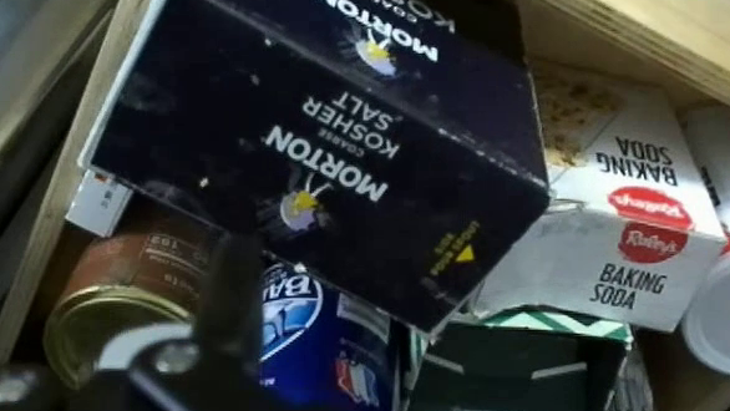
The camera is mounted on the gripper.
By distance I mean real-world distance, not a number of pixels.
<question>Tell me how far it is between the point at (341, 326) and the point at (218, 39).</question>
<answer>15.8 cm</answer>
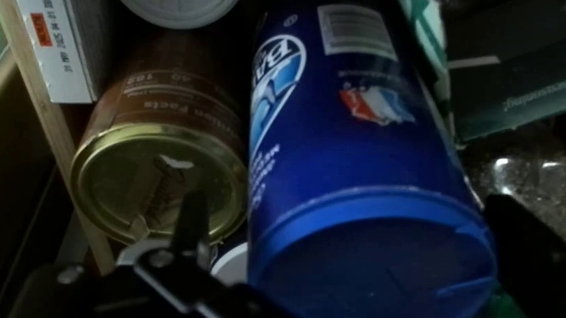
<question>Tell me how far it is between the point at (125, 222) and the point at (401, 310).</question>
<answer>13.3 cm</answer>
